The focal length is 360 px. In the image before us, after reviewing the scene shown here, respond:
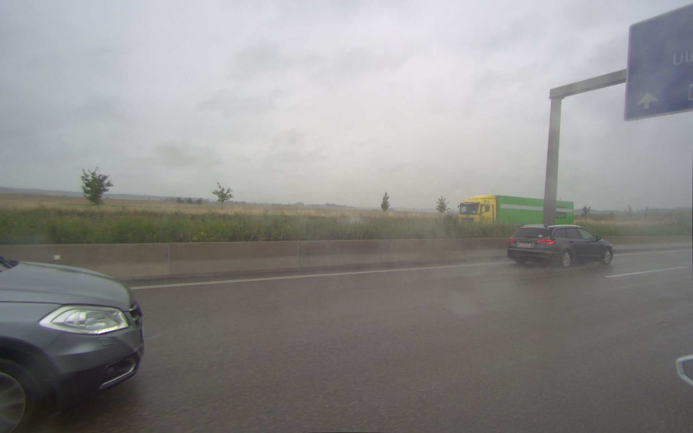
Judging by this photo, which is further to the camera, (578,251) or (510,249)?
(578,251)

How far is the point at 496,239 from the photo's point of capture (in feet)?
36.8

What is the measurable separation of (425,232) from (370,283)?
20.7 ft

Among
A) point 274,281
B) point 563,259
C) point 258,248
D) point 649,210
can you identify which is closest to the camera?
point 274,281

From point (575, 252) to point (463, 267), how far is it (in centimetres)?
560

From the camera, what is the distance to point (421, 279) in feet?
28.4

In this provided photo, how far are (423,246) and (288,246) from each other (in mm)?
5335

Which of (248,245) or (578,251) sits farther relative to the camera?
(578,251)

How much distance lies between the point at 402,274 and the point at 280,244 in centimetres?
375

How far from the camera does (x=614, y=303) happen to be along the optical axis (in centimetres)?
642

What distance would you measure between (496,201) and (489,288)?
25.5 metres

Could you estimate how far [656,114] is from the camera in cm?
1499

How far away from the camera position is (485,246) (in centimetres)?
1141

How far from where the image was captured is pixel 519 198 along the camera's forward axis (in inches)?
1424

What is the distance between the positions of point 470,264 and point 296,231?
5.77 meters

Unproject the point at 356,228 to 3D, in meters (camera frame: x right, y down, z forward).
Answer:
(0.27, 0.30, 12.42)

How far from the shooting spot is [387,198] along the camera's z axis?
44169 millimetres

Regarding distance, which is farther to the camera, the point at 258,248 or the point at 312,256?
the point at 312,256

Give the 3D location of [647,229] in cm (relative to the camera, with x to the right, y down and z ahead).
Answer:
(2062, 69, 2455)

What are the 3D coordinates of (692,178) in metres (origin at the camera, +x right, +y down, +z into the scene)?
(13.88, -1.56, 14.38)

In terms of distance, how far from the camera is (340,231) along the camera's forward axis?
39.2ft

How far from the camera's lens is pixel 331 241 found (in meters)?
11.4

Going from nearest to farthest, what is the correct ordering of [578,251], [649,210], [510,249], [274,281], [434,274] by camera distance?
[274,281] → [434,274] → [510,249] → [578,251] → [649,210]
